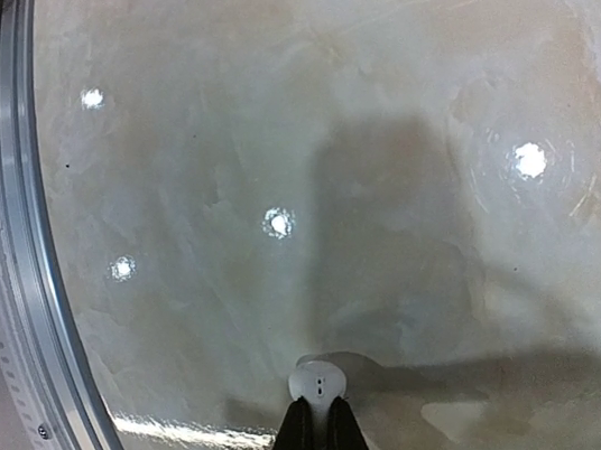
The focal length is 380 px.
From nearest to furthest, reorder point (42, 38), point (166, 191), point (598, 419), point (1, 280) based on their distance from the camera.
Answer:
point (598, 419) → point (166, 191) → point (42, 38) → point (1, 280)

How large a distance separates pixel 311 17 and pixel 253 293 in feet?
0.271

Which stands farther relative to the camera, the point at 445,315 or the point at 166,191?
the point at 166,191

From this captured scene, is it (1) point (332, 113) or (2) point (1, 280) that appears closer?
(1) point (332, 113)

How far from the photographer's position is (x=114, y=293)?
0.141 metres

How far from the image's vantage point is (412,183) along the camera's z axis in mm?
92

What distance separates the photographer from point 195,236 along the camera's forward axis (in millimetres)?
120

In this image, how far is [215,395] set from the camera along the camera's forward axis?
0.410 feet

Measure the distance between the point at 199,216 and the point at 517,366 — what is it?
0.103 meters

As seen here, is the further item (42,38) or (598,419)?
(42,38)

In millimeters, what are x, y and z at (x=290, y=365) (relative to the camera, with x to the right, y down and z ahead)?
(-3, 43, 111)

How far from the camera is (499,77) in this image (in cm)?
8.0

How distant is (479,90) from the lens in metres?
0.082

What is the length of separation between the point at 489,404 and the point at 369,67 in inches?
3.81

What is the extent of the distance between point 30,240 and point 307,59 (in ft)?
0.556

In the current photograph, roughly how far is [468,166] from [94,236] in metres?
0.139

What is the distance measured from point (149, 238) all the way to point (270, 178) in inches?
2.10

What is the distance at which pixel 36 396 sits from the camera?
0.627ft

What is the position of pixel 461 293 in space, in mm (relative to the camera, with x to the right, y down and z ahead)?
(40, 17, 89)

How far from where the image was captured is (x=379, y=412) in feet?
0.332

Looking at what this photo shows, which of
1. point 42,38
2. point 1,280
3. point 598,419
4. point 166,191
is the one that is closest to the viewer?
point 598,419

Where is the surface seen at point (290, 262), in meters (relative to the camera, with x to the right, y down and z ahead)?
(-0.003, 0.011, 0.107)

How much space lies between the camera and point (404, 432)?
9.9 cm
